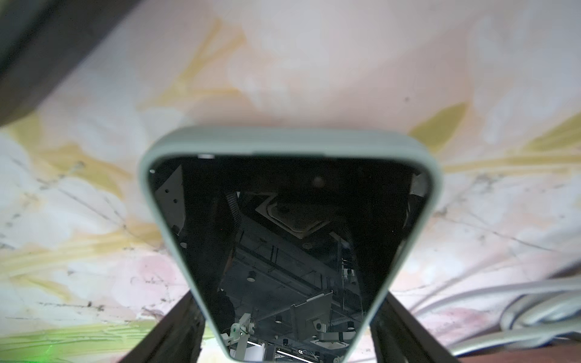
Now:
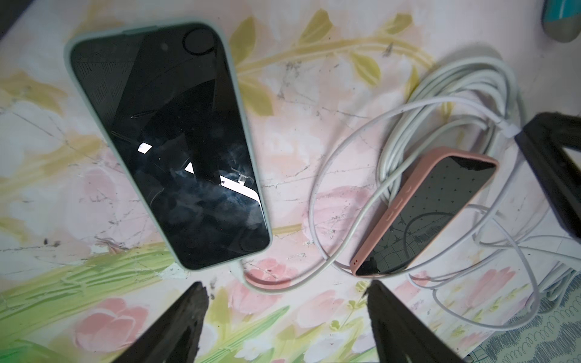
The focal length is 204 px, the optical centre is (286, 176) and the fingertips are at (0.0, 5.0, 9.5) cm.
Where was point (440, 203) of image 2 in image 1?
out of view
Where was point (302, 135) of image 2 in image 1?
[440, 257]
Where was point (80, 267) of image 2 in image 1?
[122, 325]
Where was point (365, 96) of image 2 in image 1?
[571, 228]
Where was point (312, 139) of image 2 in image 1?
[452, 262]
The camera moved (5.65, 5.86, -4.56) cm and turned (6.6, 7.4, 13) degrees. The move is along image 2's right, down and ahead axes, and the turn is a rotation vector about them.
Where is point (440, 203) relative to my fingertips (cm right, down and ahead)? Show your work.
Match in image 1: out of view, so can't triangulate
Estimated depth: about 17.4 cm
Right of the camera: about 13.1 cm
Down from the camera: about 2.1 cm
From the fingertips = (right, down, depth) - fingertips = (13.1, 2.1, 17.4) - (0.0, 5.0, 9.5) = (13.1, -2.9, 7.9) cm
Would closing now pinch that exact spot? no
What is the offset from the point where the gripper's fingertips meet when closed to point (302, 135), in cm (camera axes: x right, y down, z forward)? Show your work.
Match in image 1: (440, 257)
Lens distortion: small
Without the rotation = (440, 257) rotated by (-6.6, -7.4, -13) degrees = (423, 244)
Parallax in x = 423 - 302 = 121 px
Pixels from centre = 423 - 286 = 137 px
Depth = (focal length * move right - pixels from centre * move ahead) / parallax = (204 * 5.65 - 137 * (-4.56)) / 121 = (1152.6 - (-624.72)) / 121 = 1777.32 / 121 = 14.7 cm
Right of the camera: about 1.1 cm
Down from the camera: about -2.8 cm
From the fingertips = (right, down, depth) - fingertips = (1.1, -2.8, 14.7) - (0.0, 5.0, 9.5) = (1.1, -7.8, 5.2) cm
Would closing now pinch that exact spot? no
